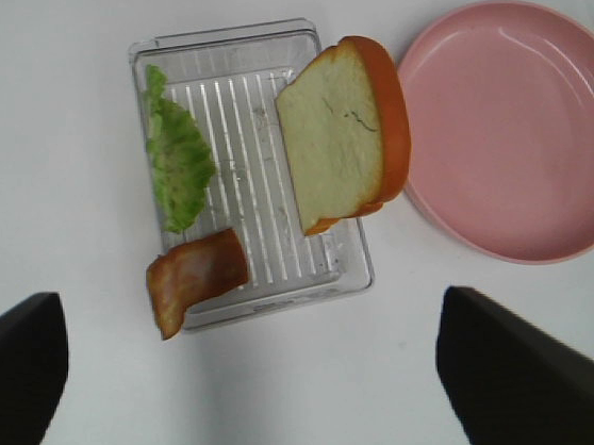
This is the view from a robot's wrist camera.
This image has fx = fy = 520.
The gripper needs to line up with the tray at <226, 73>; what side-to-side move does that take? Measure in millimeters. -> For the tray at <226, 73>: 15 mm left.
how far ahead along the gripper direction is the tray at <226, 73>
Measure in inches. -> Approx. 12.4 in.
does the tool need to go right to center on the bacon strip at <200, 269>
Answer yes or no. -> no
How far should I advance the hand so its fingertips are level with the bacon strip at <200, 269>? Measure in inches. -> 9.0 in along the approach axis.
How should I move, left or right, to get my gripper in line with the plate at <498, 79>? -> Confirmed: right.
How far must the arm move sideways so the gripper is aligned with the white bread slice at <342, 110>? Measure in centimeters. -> Estimate: 5.6 cm right.
